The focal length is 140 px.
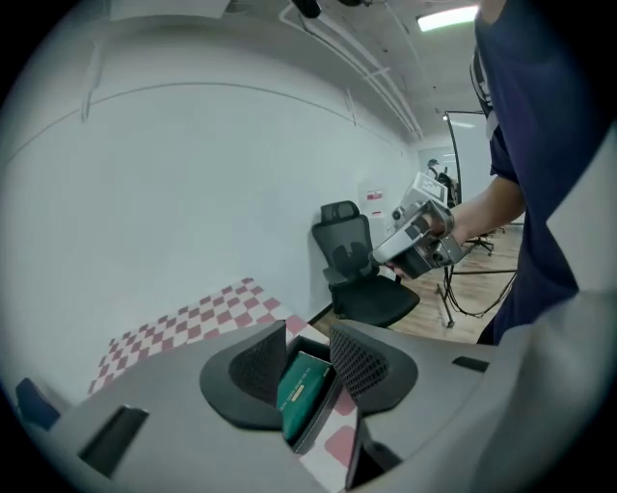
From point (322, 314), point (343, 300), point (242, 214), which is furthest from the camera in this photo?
point (322, 314)

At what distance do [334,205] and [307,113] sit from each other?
3.061 ft

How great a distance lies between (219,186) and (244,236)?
0.338 m

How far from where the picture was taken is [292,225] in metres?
1.099

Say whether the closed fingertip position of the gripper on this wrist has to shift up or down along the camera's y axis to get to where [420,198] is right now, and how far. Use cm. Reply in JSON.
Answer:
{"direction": "up", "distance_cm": 12.9}

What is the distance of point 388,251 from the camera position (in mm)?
183

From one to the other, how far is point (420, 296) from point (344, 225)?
1.104 metres

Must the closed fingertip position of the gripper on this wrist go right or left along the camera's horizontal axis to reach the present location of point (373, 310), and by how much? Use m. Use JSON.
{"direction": "right", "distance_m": 0.385}

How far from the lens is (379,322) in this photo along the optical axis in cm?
69.8

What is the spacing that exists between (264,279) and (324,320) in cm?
79.7

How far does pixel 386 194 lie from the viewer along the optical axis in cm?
148.6

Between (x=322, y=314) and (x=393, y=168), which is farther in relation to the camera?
(x=393, y=168)

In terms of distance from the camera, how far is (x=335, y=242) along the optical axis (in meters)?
1.157

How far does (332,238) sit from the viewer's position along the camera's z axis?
1.158 m

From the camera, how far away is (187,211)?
0.637 metres

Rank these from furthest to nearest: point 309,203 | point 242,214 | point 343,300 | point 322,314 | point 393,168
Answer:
point 393,168 > point 322,314 > point 309,203 > point 343,300 > point 242,214

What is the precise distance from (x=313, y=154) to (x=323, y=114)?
1.840 feet

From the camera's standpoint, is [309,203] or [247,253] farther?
[309,203]

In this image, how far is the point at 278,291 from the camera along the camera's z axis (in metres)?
1.063

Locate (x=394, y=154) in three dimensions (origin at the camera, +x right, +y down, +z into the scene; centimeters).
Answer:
(183.5, -197.4, 249.2)

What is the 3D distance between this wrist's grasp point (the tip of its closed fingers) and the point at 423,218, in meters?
0.197

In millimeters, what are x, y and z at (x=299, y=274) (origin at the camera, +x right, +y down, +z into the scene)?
(-71, 226, 1183)

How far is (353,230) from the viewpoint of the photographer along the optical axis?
3.877ft

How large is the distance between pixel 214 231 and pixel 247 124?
75.6 cm

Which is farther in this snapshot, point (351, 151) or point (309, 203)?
point (351, 151)

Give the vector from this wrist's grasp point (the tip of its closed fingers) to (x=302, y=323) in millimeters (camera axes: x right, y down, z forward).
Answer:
(-27, 202, 348)

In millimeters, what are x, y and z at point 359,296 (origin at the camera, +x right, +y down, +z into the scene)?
(358, 340, 957)
